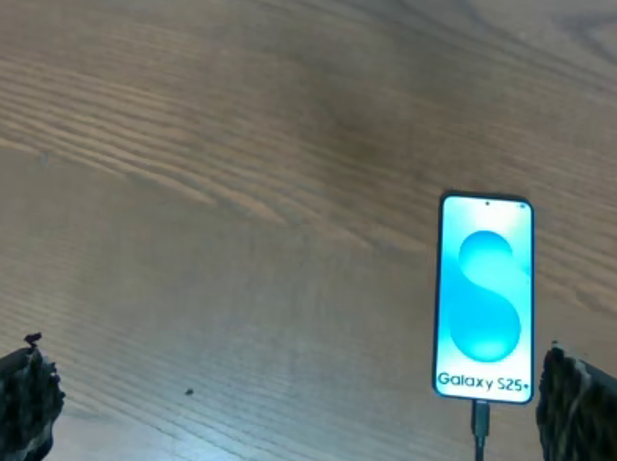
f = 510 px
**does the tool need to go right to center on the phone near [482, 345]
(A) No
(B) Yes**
(B)

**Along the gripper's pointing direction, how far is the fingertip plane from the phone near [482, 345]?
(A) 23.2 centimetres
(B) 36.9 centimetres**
(A)

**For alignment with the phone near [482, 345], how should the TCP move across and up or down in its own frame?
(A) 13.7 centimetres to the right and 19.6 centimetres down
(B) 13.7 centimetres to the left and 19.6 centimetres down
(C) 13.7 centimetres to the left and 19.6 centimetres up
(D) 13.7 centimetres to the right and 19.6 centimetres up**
(A)

